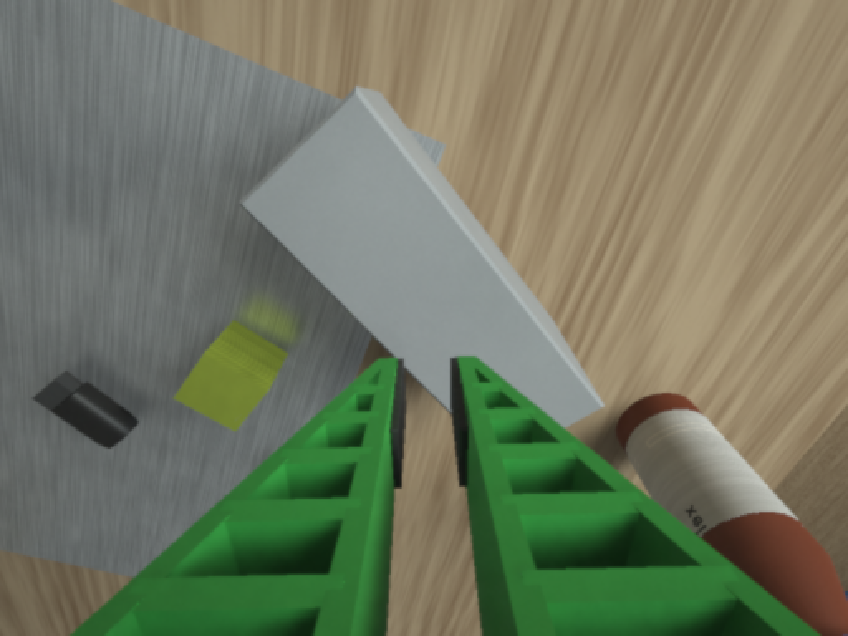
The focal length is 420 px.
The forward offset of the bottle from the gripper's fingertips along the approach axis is 35 millimeters.
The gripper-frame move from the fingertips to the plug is 181 millimeters left, 76 millimeters down and 94 millimeters forward.
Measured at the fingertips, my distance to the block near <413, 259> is 40 millimeters.
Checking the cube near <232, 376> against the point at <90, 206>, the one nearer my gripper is the cube near <232, 376>.
